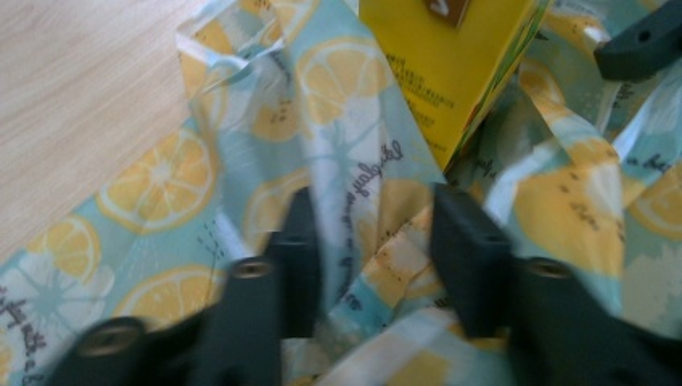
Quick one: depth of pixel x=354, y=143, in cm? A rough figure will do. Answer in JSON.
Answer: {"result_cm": 9}
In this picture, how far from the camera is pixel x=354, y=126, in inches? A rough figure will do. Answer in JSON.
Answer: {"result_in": 4}
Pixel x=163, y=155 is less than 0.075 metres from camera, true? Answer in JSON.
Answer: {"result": false}
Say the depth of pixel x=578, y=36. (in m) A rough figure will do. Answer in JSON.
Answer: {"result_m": 0.15}
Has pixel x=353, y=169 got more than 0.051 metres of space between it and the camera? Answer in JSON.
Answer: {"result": true}
